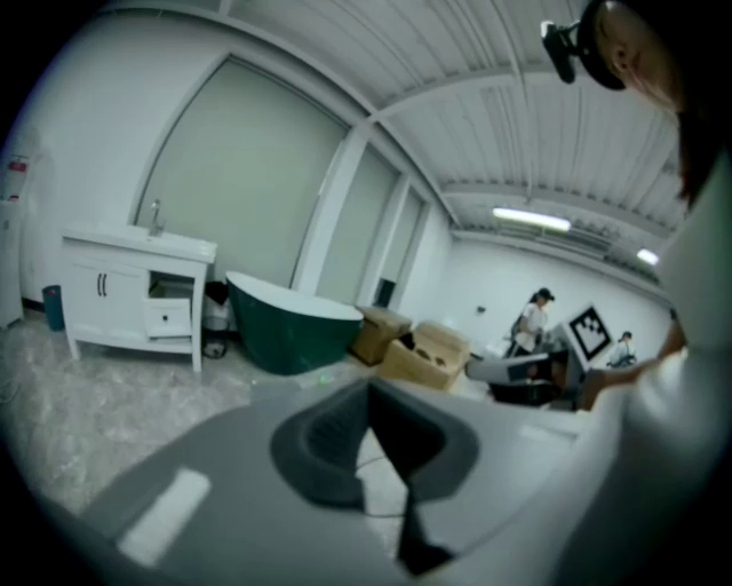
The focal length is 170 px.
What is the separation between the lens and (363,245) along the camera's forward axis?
225.8 centimetres

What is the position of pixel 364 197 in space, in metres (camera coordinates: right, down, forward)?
(-0.040, -1.220, 2.031)

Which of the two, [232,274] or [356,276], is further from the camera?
[356,276]

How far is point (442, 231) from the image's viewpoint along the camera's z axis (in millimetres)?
3276

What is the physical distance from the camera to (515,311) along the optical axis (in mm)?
2689

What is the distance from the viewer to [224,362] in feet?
3.38

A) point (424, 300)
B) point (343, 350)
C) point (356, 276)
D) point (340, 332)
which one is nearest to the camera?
point (340, 332)

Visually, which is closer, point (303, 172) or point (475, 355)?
point (303, 172)

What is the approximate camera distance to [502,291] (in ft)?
9.52

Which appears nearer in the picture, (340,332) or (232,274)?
(232,274)

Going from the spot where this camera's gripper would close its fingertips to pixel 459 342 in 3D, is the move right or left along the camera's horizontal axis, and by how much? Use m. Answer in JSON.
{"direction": "right", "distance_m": 0.851}

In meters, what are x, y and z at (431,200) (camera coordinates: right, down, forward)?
(1.143, -1.643, 2.752)

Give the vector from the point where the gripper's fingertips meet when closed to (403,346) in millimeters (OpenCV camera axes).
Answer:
(290, 391, 1279)

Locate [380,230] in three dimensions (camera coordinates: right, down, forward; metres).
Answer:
(0.183, -0.890, 2.365)

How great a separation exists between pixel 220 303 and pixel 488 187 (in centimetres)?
355.4

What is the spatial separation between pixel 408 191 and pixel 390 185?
48.2 cm

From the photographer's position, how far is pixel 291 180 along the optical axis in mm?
1411

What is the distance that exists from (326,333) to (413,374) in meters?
0.75

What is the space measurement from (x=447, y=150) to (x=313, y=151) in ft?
5.65

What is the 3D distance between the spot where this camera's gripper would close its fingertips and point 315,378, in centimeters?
141.4

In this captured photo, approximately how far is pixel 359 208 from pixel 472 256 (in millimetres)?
2779

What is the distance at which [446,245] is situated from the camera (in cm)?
358.1

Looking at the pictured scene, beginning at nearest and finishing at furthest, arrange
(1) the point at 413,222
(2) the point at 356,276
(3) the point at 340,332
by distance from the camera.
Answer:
(3) the point at 340,332 < (2) the point at 356,276 < (1) the point at 413,222

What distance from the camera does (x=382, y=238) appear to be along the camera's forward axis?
91.63 inches

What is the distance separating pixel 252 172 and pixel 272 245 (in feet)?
2.29

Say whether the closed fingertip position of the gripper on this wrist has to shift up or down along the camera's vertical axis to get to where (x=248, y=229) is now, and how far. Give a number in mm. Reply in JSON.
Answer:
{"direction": "up", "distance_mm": 621}

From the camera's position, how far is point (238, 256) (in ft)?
4.33
